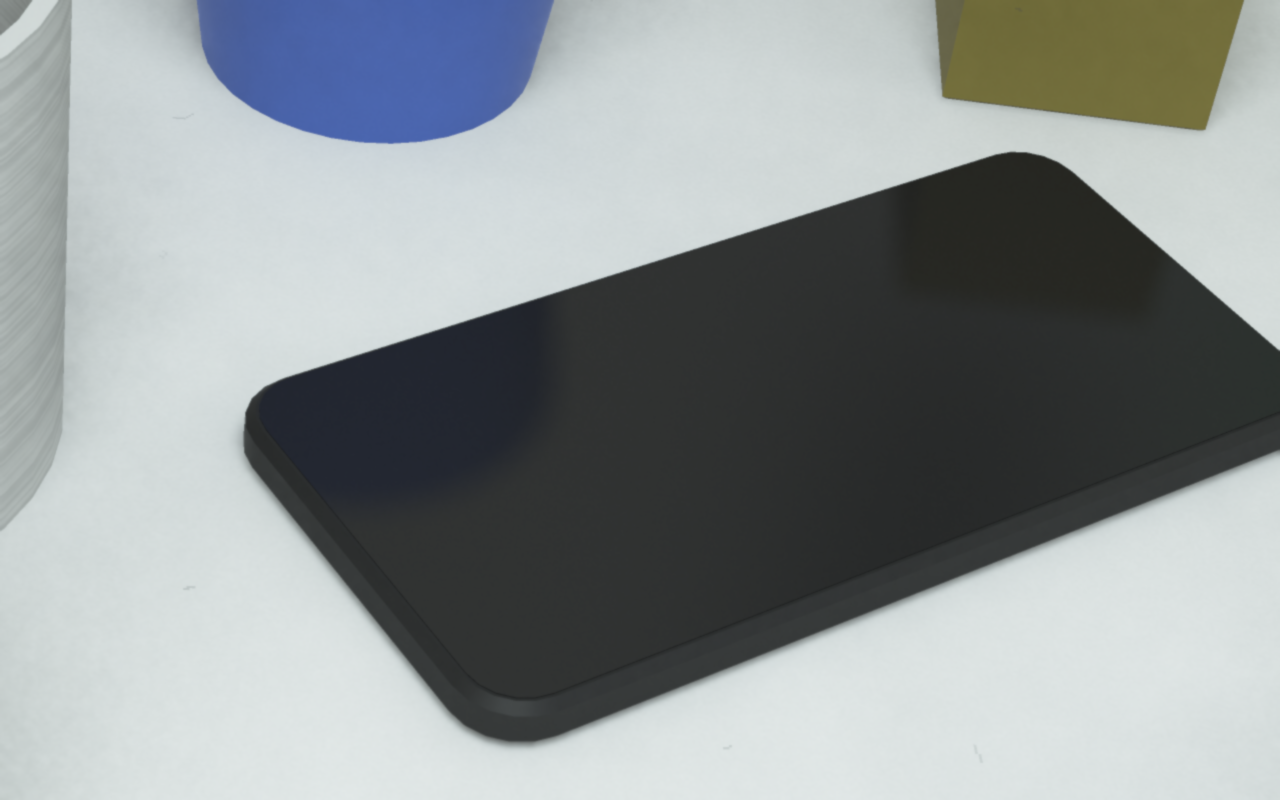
[INFO] less depth (the point at (837, 83) vs the point at (816, 429)): point at (816, 429)
[INFO] the point at (686, 191) distance from lens (centimeters): 55.1
[INFO] depth reading for the phone near (759, 438) (centimeters): 49.1
[INFO] range to the point at (1113, 393) (centimeters): 51.1
[INFO] the point at (457, 327) depth from viewpoint (centimeters): 50.2
[INFO] the phone near (759, 438) ↔ the point at (1136, 265) distance (centimeters): 8.4
[INFO] sensor-to-point at (1136, 265) distance (centimeters): 53.7
